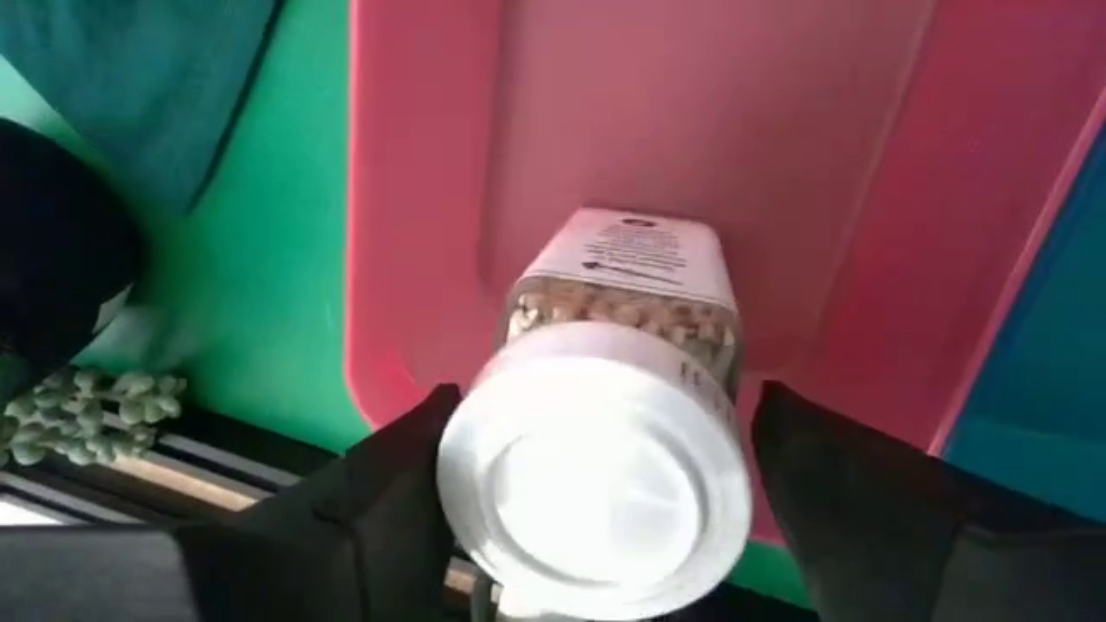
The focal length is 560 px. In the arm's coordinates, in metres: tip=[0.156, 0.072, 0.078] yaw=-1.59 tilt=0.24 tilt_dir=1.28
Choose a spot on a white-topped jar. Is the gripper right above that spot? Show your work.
White-topped jar: pixel (603, 458)
Spot straight below the gripper: (610, 414)
Offset right in the picture: about 0.004 m
Offset up in the picture: about 0.009 m, after correcting for the viewing angle (in raw pixels, the point is below the landing spot)
Picture right, in the arm's axes = (cos(yaw), sin(yaw)) = (cos(-1.59), sin(-1.59)) = (-0.019, -1.000)
Picture up, in the arm's axes = (-sin(yaw), cos(yaw)) = (1.000, -0.019)
Move = offset right * picture right + offset up * picture up = 0.004 * (-0.019, -1.000) + 0.009 * (1.000, -0.019) = (0.009, -0.004) m
Goal = tip + move = (0.156, 0.072) + (0.009, -0.004) = (0.165, 0.068) m
Distance to move = sqrt(0.009^2 + (-0.004)^2) = 0.010 m
Lined up (within 0.02 m)? 0.010 < 0.02, so yes
